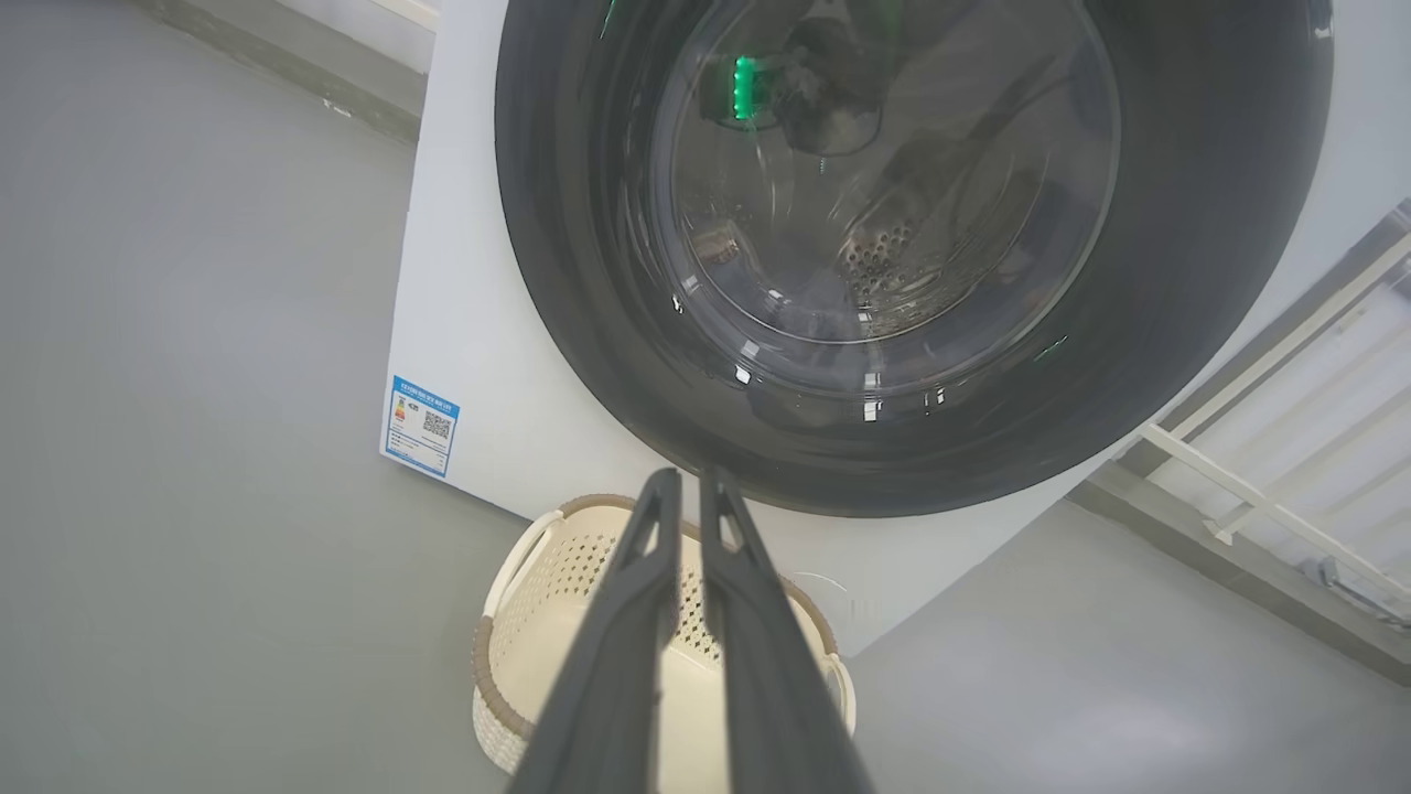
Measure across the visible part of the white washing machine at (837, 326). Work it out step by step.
Real size ≈ 67.5 cm
Opposite edges: (394, 326), (1262, 326)
Size in the image = 1262 - 394 = 868 px
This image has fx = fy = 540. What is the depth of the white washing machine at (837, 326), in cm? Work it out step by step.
Distance from the camera = focal length · real size / size in the image = 540 · 67.5 / 868 = 42.0 cm
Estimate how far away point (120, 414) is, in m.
0.487
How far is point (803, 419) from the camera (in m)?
0.434
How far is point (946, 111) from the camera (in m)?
0.328
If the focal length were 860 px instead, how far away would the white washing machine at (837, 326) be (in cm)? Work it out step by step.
Distance from the camera = focal length · real size / size in the image = 860 · 67.5 / 868 = 66.9 cm
